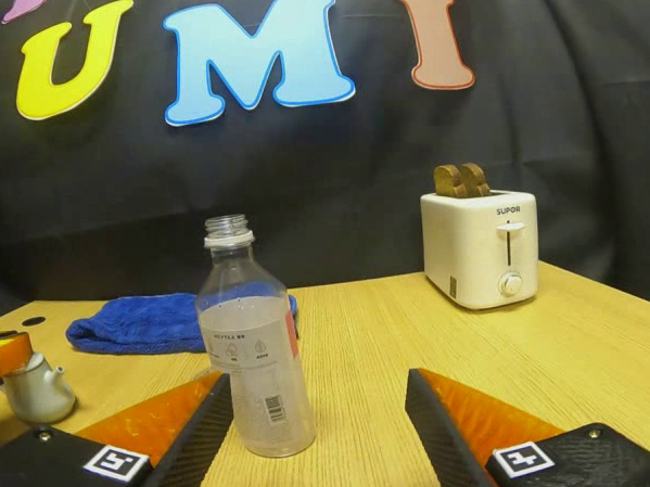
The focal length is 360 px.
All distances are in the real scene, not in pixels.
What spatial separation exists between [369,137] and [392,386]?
49.9 centimetres

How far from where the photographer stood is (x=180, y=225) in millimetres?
643

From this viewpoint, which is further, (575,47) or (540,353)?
(575,47)

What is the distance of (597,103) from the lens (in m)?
0.531

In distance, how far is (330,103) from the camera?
605mm

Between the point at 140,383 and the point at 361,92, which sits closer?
the point at 140,383

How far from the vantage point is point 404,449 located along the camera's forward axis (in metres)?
0.203

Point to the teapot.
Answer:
[38,387]

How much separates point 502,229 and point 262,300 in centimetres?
31.7

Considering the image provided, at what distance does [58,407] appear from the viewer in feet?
0.736

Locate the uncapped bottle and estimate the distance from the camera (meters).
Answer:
[255, 341], 0.182 meters

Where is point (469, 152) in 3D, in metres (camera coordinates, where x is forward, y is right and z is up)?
(0.619, 0.286, 0.201)

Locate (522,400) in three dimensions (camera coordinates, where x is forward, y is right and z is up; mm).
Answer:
(224, 163, -149)

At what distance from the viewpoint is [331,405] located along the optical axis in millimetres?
277

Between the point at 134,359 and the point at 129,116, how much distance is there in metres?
0.537

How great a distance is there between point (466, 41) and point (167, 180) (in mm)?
702

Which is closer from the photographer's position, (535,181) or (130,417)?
(130,417)

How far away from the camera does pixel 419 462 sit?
0.608 ft

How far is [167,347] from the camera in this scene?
412 mm
